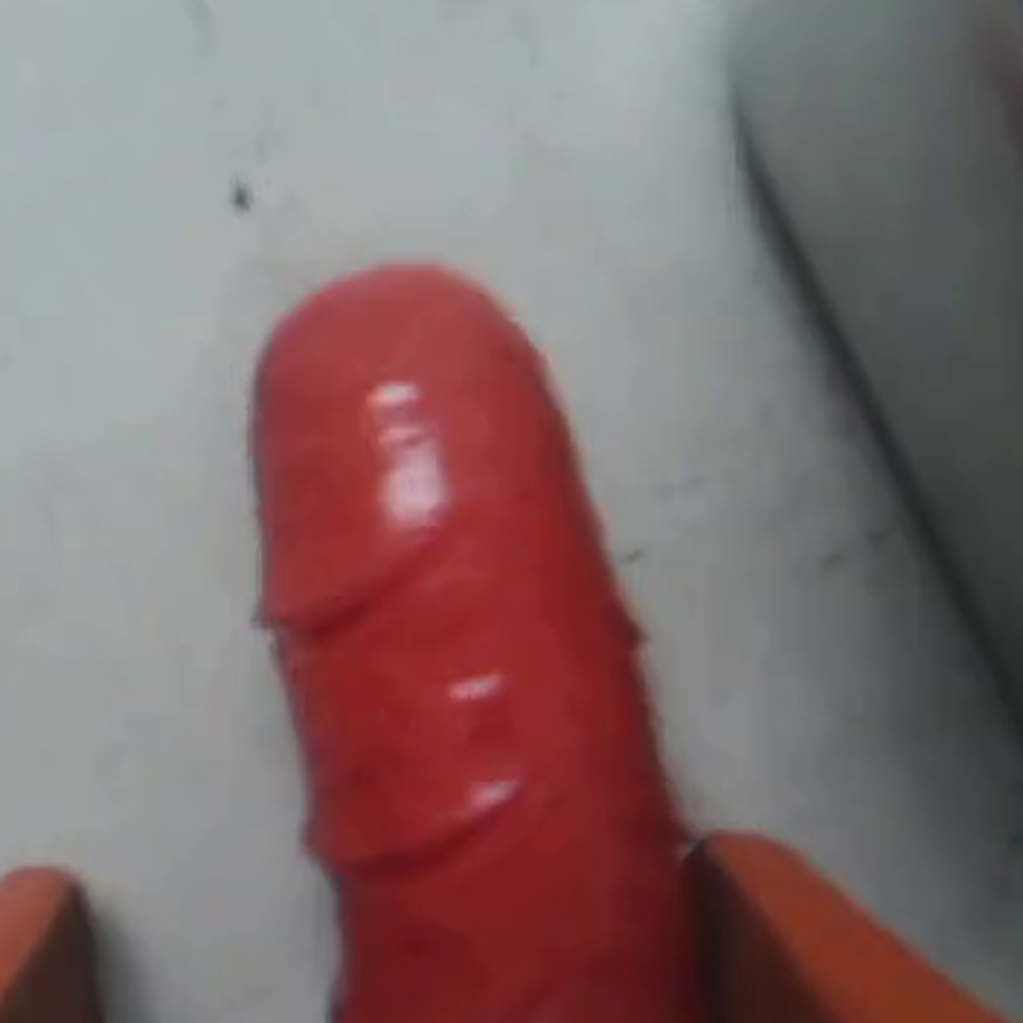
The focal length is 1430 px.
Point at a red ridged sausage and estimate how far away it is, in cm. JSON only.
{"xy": [495, 832], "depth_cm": 10.2}
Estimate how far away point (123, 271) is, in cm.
13.1
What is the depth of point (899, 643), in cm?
14.0
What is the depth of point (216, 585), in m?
0.133
